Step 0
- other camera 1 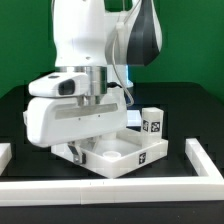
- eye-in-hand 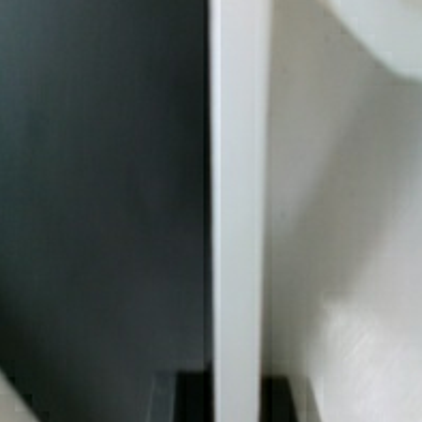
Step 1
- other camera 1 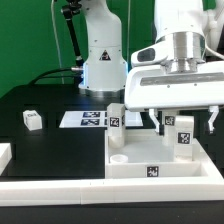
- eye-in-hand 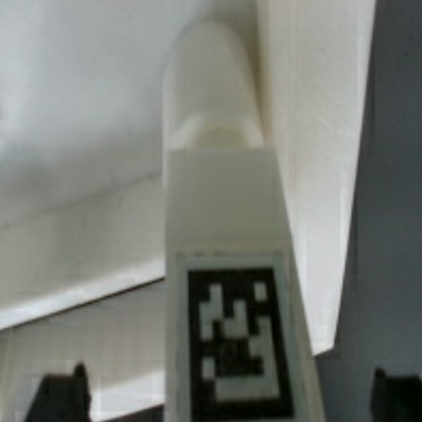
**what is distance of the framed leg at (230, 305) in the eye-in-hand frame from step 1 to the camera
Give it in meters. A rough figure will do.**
0.08

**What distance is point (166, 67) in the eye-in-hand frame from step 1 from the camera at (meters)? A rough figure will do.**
0.12

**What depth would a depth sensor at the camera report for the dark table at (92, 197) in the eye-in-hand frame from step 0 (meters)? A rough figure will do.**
0.10

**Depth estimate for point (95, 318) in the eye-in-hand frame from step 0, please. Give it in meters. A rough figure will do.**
0.11

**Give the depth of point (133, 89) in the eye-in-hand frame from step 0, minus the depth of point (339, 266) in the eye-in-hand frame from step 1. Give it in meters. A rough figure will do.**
-0.05

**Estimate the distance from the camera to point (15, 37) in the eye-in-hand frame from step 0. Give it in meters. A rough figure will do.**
0.09

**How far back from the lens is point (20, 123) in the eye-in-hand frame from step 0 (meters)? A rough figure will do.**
0.10

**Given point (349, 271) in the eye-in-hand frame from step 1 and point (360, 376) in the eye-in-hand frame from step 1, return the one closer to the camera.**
point (349, 271) in the eye-in-hand frame from step 1

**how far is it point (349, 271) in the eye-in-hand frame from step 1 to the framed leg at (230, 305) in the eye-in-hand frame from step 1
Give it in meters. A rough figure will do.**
0.14

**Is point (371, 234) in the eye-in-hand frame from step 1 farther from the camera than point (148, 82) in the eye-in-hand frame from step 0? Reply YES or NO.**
YES

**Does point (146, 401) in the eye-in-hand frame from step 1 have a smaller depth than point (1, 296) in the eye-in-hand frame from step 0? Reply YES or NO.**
NO

